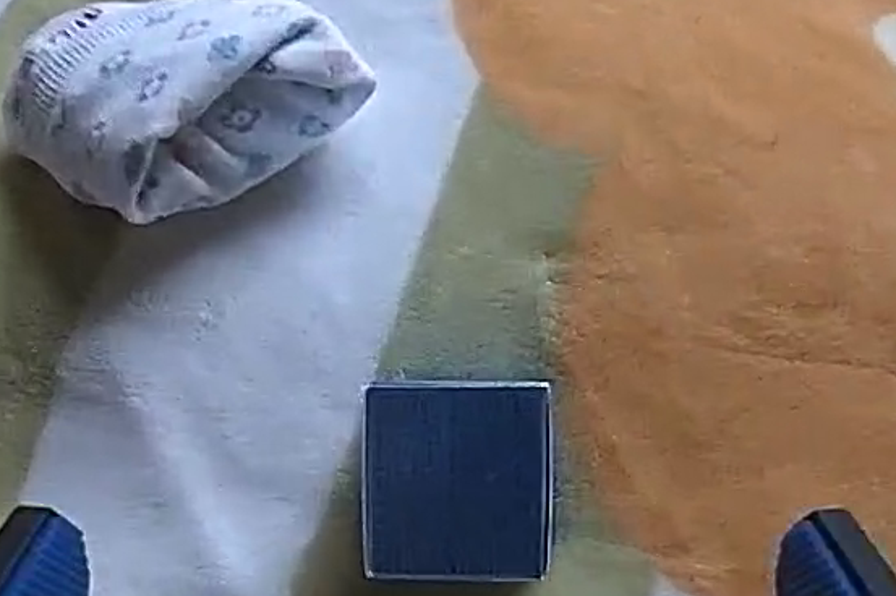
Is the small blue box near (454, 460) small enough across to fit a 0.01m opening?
no
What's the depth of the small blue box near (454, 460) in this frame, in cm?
Depth: 17.9cm.
